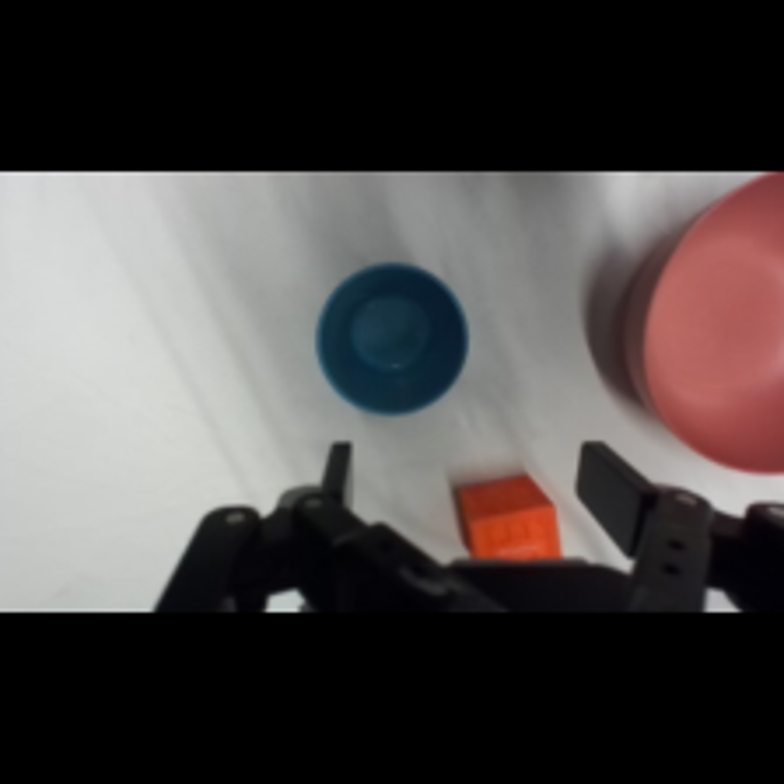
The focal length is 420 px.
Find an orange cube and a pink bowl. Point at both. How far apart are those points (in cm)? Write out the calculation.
Orange cube: pixel (509, 519), depth ≈ 27.2 cm
Pink bowl: pixel (705, 327), depth ≈ 28.7 cm
Gap across the image ≈ 18.7 cm
Depth gap = 28.7 − 27.2 = 1.5 cm
Distance = √(gap across the image² + depth gap²) = √(18.7² + 1.5²) = 18.8 cm
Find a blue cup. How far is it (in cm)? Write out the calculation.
Location: (393, 337)
Edge pixels: (340, 392), (444, 288)
Span in pixels = √((444 − 340)² + (392 − 288)²) = 147 px
True span ≈ 9.3 cm
Depth = focal length × true span ÷ span in pixels = 420 × 9.3 ÷ 147 = 26.6 cm
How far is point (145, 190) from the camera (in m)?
0.276
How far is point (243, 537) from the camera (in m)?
0.096
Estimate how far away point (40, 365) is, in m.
0.302
